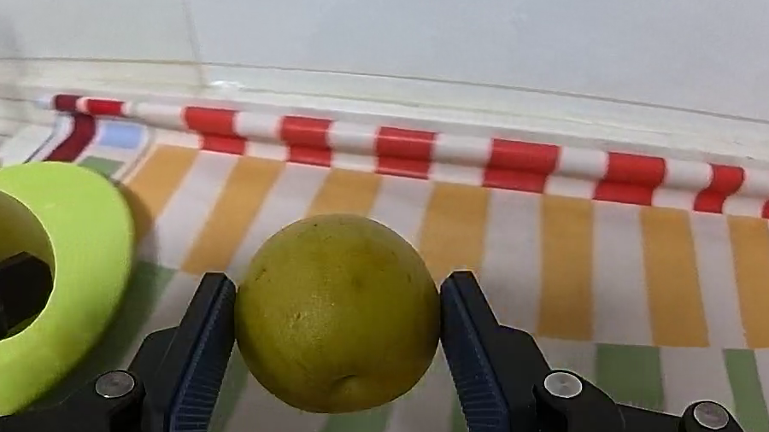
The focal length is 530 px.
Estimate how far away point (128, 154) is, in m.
0.393
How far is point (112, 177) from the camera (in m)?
0.371
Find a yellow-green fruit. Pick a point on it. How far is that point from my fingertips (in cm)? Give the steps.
Where the fingertips would meet: at (341, 287), depth ≈ 12.9 cm
Yellow-green fruit: at (337, 303), depth ≈ 10.3 cm
Forward = object depth - fingertip depth = 10.3 - 12.9 = -2.6 cm
Right of the fingertips ≈ -0.1 cm
Down from the fingertips ≈ -0.4 cm
Distance = √(forward² + right² + down²) = √((-2.6)² + (-0.1)² + (-0.4)²) = 2.6 cm
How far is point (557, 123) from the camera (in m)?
0.314
